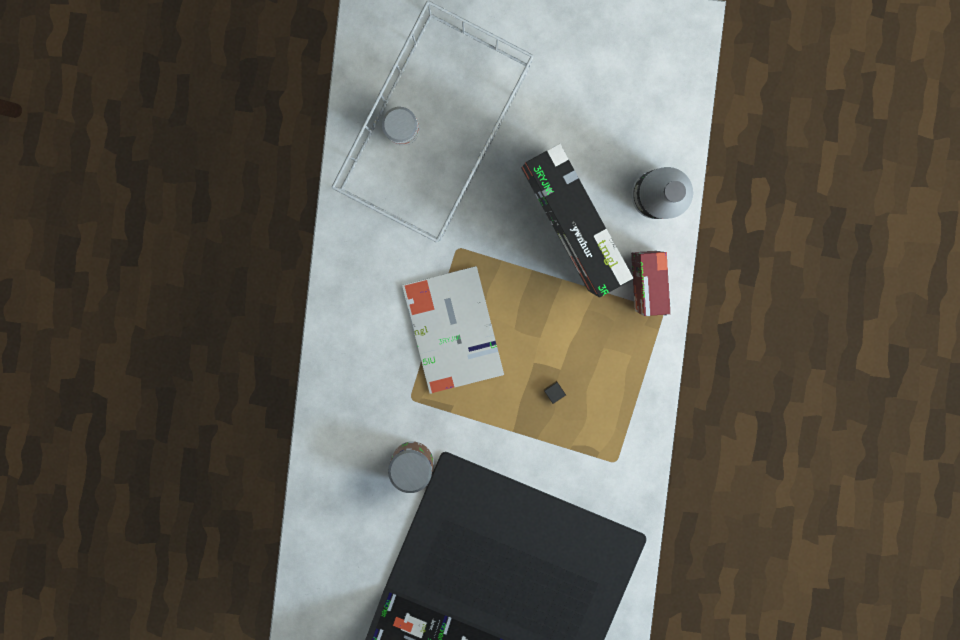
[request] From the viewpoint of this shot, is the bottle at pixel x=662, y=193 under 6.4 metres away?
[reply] yes
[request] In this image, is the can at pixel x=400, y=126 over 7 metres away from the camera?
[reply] no
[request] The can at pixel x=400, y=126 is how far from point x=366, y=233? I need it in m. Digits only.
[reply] 0.22
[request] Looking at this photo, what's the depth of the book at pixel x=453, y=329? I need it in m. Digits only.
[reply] 3.00
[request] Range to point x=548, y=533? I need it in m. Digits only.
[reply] 3.02
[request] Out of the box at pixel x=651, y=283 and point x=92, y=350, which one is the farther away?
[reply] point x=92, y=350
